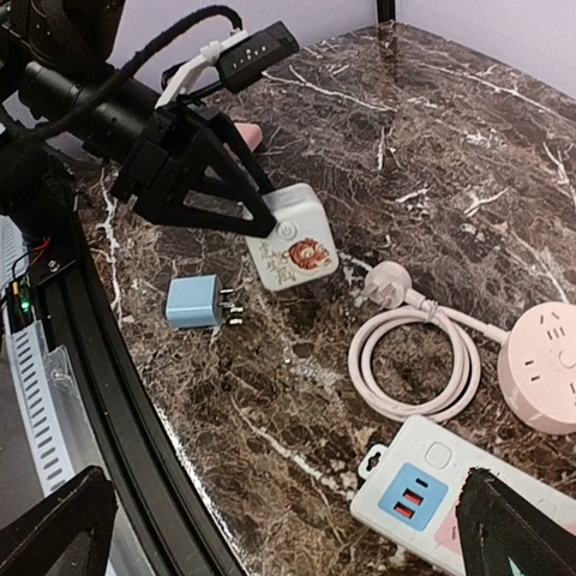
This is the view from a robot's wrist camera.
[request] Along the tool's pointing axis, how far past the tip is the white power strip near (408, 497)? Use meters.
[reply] Roughly 0.086 meters.
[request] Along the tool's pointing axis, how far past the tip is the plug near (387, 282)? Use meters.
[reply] Roughly 0.225 meters.
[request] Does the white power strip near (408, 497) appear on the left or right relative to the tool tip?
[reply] For the white power strip near (408, 497), it's right.
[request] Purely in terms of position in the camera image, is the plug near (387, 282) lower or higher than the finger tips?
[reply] The plug near (387, 282) is higher in the camera image.
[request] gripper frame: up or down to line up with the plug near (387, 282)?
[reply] In the tool frame, the vertical direction toward the plug near (387, 282) is down.
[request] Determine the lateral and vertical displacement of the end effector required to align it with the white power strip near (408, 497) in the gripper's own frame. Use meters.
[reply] The gripper should go 0.075 meters to the right and 0.125 meters down.
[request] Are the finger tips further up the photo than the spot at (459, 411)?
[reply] No.
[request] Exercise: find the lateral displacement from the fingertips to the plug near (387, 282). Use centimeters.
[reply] 7.7 centimeters to the right.
